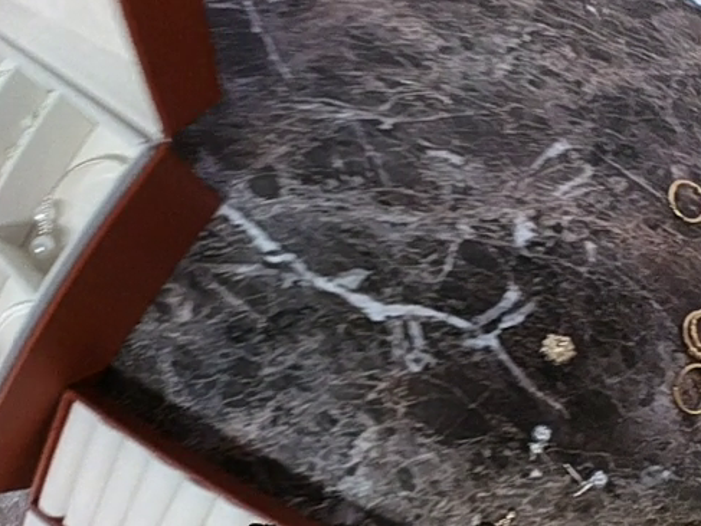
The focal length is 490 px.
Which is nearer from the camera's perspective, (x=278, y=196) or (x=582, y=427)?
(x=582, y=427)

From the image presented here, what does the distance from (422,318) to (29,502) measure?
19.4cm

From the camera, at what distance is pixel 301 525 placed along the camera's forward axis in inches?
6.60

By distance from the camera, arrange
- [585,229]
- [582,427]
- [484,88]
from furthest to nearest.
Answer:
[484,88] → [585,229] → [582,427]

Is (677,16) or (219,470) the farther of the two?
(677,16)

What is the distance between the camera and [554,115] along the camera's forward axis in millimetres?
211

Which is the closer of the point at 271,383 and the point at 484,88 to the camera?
the point at 271,383

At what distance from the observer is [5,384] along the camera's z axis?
150 mm

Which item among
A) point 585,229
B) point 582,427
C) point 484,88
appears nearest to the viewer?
point 582,427

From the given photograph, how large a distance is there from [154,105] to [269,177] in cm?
7.7

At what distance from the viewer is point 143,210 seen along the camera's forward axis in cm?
17.3

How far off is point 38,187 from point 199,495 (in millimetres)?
171

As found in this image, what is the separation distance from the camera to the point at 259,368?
198mm

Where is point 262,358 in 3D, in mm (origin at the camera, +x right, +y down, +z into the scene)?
(-36, 39, 199)

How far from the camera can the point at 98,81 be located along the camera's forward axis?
175mm

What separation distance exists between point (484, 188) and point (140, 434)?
17.7cm

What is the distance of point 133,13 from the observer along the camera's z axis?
0.380 feet

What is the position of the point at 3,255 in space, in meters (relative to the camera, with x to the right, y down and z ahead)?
(-0.162, -0.006, 0.192)

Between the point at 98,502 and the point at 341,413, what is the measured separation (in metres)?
0.111

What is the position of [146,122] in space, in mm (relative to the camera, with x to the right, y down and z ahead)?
(-74, -51, 164)

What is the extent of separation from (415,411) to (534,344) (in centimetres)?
5.5

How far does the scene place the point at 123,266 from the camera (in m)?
0.180

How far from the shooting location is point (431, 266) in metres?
0.200
